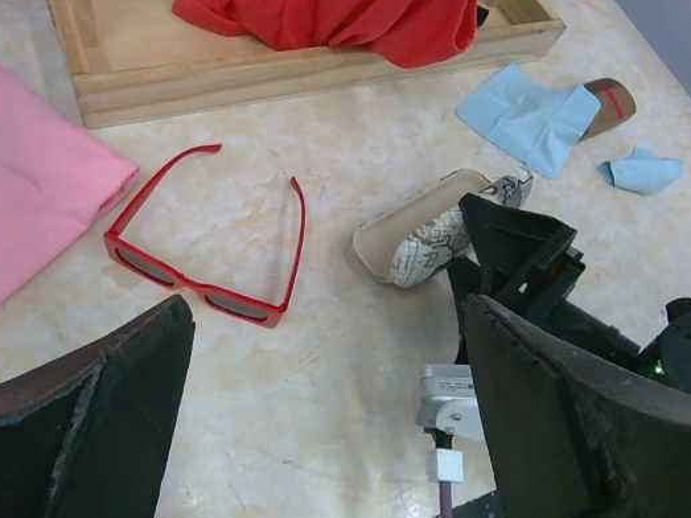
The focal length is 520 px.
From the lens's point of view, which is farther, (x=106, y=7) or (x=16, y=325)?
(x=106, y=7)

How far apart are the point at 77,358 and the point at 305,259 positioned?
0.355 metres

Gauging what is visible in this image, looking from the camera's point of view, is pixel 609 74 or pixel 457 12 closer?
pixel 457 12

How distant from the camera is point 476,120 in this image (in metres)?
0.590

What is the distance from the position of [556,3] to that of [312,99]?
0.464 m

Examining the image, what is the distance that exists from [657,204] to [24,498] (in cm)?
68.9

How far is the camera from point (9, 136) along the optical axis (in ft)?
1.292

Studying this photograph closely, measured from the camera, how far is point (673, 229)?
1.972 feet

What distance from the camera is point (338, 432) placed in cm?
39.4

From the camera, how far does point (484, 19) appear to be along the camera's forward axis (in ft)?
2.154

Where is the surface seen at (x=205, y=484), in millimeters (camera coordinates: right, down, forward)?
(-96, 154, 353)

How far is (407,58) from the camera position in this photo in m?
0.478

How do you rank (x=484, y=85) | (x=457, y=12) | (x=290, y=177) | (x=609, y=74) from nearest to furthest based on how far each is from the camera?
(x=457, y=12)
(x=290, y=177)
(x=484, y=85)
(x=609, y=74)

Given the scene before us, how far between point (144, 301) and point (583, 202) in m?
0.468

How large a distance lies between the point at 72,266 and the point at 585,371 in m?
0.392

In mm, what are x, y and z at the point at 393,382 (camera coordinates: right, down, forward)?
(38, 100, 423)

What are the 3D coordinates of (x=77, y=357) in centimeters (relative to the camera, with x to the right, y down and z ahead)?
(-5.2, 1.9, 9.8)

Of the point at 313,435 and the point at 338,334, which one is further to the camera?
the point at 338,334

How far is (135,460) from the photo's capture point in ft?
0.346

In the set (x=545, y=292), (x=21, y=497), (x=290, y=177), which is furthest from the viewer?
(x=290, y=177)

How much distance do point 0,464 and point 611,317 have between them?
54.8 cm

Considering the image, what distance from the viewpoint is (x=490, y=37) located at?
590mm

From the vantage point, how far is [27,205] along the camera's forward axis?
37.9 cm
